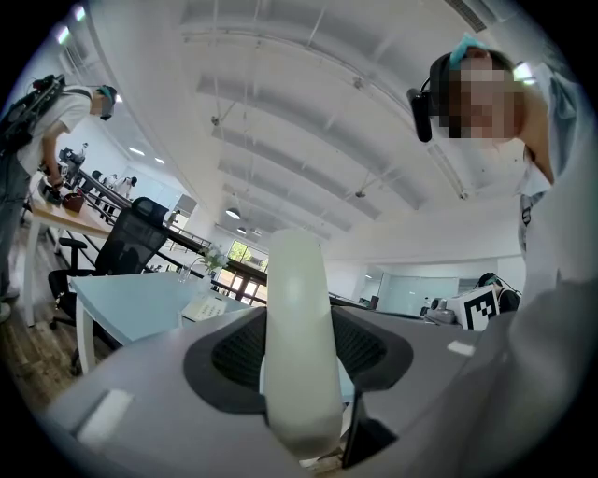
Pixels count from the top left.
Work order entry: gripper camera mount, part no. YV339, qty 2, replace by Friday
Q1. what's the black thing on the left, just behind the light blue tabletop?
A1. an office chair

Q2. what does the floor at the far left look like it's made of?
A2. wood planks

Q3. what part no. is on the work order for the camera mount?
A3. The part number is YV339.

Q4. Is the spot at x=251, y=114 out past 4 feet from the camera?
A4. Yes.

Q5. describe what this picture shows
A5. A fisheye view from a gripper in a bright room with a curved white ceiling, with one person close on the right, another standing at a desk on the left, and tables and an office chair between them.

